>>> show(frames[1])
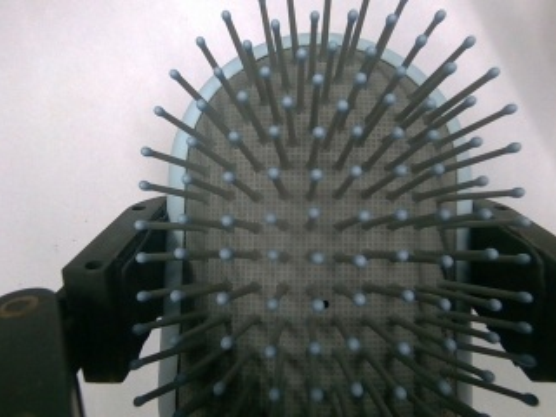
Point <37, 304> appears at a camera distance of 6 cm.
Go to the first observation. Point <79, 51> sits 14 cm from the camera.
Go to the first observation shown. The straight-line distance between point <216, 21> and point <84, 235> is 9 cm.
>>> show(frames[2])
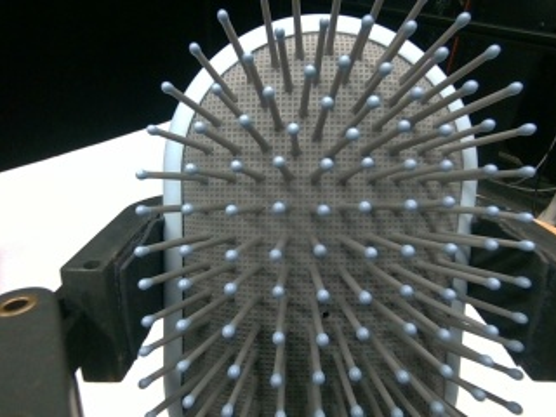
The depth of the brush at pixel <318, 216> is 9 cm.
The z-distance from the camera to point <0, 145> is 99 cm.
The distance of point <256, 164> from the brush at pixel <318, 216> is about 2 cm.
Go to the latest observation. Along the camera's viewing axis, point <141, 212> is 8 cm out.
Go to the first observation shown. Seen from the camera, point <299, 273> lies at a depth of 8 cm.
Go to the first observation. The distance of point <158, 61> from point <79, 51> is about 3 cm.
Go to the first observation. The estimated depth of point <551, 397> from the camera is 10 cm.
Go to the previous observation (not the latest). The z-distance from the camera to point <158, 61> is 14 cm.
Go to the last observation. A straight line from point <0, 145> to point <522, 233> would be 121 cm long.
